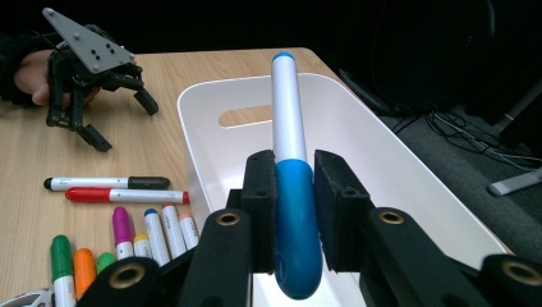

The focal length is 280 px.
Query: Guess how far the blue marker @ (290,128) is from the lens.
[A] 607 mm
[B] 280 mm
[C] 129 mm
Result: C
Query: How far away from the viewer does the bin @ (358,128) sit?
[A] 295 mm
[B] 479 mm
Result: A
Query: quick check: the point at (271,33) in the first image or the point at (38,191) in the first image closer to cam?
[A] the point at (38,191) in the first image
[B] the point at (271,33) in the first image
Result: A
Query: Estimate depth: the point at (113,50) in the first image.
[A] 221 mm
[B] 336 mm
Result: B
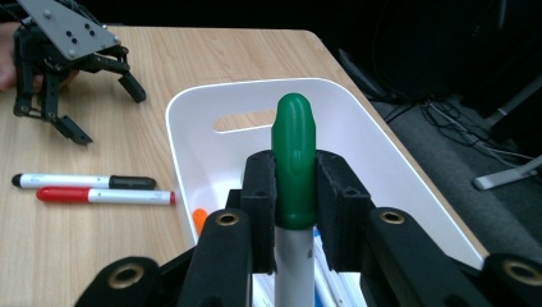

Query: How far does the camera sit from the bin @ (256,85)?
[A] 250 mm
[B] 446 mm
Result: A
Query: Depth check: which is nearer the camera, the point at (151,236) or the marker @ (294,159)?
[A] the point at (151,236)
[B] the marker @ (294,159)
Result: B
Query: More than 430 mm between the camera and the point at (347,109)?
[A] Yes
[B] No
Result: B
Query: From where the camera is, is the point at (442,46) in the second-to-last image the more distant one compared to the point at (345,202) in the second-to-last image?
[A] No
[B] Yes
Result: B
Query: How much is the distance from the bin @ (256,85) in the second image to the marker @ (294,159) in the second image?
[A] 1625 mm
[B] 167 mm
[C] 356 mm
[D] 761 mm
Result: B
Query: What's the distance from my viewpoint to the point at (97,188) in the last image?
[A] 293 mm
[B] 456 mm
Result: A
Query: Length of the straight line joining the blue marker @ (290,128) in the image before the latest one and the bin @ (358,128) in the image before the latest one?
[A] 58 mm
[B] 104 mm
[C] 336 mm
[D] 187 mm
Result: D
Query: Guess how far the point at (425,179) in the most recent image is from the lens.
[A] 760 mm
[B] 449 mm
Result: B
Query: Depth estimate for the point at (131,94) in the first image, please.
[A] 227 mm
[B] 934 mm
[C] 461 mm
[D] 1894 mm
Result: C
